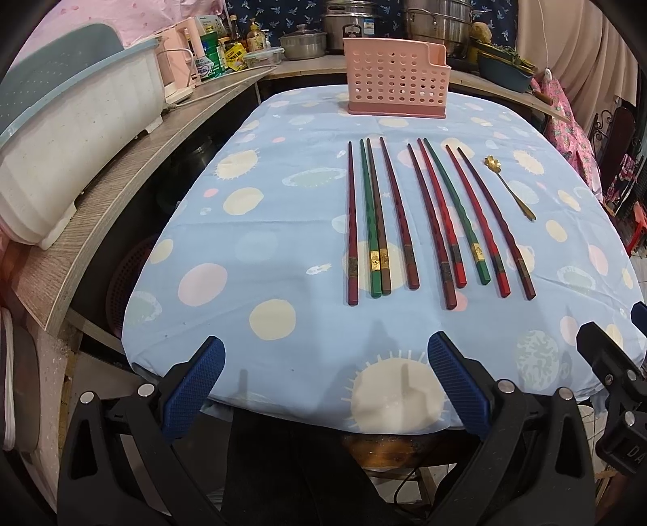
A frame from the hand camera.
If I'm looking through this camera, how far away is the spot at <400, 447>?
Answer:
310 mm
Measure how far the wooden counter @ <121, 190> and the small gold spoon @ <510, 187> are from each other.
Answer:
481 mm
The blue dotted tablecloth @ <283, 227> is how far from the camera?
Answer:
234 mm
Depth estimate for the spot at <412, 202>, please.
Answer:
238 mm
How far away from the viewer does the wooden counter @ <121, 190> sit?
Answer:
212 mm
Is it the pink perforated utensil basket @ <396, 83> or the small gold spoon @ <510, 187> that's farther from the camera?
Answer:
the pink perforated utensil basket
